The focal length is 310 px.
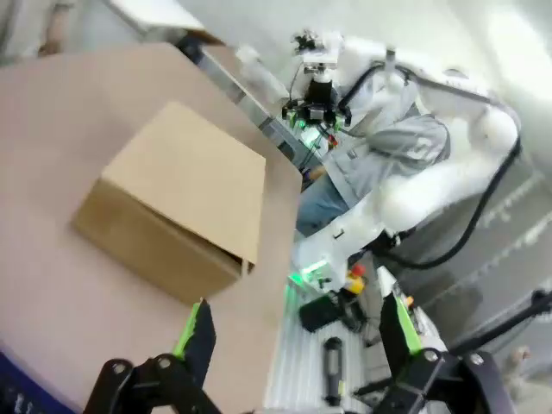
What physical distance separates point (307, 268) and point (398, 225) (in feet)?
0.969

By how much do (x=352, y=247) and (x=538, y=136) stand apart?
3255mm

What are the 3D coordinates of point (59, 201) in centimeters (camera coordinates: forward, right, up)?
(29.4, -24.6, 1.2)

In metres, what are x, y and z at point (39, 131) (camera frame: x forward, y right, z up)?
(0.312, -0.307, 0.104)

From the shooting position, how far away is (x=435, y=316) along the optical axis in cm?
273.9

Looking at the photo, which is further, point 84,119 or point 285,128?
point 285,128

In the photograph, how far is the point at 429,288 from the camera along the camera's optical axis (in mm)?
3016

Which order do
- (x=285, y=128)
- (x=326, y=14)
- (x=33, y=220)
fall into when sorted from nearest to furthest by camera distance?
(x=33, y=220) < (x=285, y=128) < (x=326, y=14)

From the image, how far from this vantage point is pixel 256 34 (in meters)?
2.863

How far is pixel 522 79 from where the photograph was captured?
2032mm

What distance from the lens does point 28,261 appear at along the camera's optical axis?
0.755 ft

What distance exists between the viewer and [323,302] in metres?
0.773

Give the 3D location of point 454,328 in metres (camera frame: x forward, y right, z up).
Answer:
(2.477, 1.677, -1.099)

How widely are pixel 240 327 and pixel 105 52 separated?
0.595m

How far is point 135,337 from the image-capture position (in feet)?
0.931

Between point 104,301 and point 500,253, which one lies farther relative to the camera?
point 500,253

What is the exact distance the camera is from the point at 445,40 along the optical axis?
264.0 cm

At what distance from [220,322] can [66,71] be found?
0.476 m

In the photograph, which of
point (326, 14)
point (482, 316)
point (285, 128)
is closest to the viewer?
point (285, 128)

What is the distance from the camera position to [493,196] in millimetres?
3085

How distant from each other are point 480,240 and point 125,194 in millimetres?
3486

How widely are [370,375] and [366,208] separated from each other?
1.732 ft

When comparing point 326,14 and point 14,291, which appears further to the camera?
point 326,14
